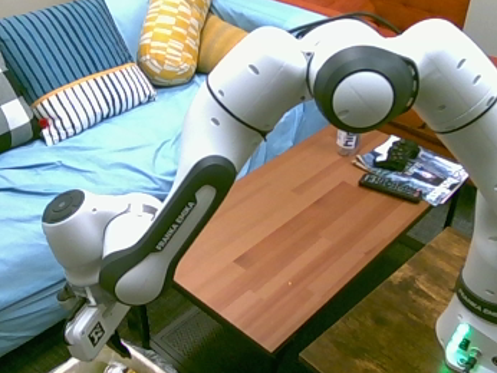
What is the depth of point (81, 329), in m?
0.87
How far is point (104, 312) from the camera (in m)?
0.92
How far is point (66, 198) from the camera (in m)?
0.83
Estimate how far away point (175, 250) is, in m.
0.76
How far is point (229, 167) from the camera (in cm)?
73.0
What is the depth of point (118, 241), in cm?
78.6
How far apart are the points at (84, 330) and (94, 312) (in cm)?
3.2
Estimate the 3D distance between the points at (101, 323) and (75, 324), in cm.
4.9
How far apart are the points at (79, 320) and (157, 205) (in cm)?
21.5
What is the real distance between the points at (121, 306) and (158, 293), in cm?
19.7
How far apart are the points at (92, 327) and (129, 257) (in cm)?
21.0
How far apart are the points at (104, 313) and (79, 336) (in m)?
0.06
